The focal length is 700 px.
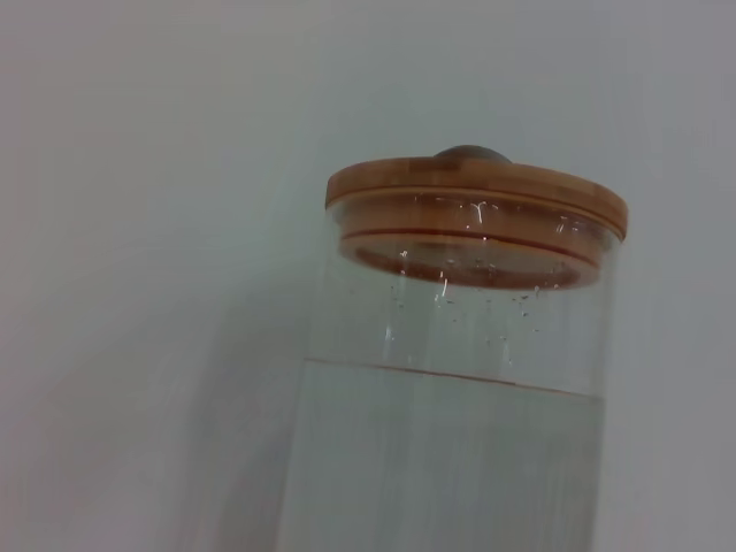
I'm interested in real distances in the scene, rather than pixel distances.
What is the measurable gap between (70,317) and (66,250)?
3.9 cm

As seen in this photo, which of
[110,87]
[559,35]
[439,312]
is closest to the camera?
[439,312]

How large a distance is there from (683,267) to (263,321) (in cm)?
32.3

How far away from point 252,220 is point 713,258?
356 millimetres

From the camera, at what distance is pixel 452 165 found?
0.29 m

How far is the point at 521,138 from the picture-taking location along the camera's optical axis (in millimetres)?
491

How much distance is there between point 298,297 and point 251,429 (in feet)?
0.28

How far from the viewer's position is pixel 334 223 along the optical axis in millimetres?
342

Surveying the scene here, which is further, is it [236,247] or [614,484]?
[614,484]

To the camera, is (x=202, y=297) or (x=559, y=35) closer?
(x=202, y=297)

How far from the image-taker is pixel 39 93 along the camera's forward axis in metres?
0.41

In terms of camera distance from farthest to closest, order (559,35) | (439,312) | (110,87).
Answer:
1. (559,35)
2. (110,87)
3. (439,312)

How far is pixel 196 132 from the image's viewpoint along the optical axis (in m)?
0.43

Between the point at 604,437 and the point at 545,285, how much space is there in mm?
237

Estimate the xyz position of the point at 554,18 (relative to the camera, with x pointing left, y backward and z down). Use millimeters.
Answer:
(-137, -498, -184)

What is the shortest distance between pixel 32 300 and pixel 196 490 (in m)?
0.14

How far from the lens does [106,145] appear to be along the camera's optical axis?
41.3cm

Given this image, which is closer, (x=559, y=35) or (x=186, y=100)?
(x=186, y=100)

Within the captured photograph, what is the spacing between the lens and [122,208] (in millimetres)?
413

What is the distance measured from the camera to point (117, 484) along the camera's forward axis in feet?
1.31

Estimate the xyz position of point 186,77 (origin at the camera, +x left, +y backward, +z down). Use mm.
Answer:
(106, -430, -123)

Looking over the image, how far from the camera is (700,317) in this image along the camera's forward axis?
0.55 m

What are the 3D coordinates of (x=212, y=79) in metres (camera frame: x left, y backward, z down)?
(0.091, -0.434, -0.123)
